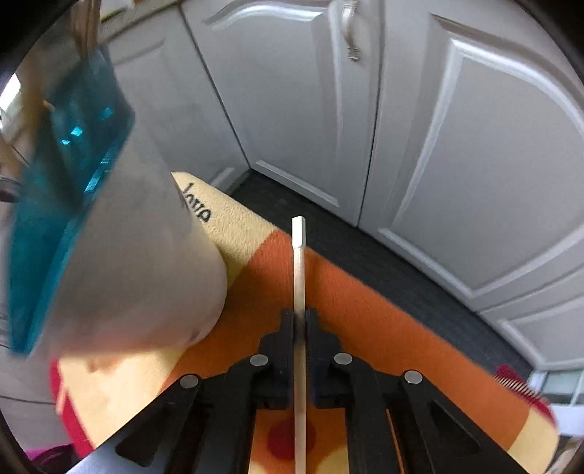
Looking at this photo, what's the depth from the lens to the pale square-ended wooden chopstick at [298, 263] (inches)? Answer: Somewhere near 5.2 in.
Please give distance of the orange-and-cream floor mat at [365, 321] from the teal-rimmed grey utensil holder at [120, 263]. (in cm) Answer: 12.1 cm
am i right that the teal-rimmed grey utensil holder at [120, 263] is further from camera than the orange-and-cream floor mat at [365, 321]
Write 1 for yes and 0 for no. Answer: 0
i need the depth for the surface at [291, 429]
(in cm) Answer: It's about 10.5 cm away.
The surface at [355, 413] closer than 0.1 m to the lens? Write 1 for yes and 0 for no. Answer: 1
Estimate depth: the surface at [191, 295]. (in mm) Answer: Roughly 98 mm from the viewpoint.
